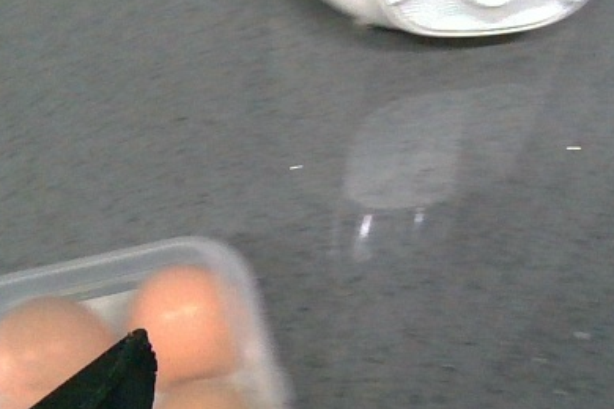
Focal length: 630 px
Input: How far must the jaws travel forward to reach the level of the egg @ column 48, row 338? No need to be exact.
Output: 0.07 metres
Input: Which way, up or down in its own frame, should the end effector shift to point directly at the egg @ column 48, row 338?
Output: down
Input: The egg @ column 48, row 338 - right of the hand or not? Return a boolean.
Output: false
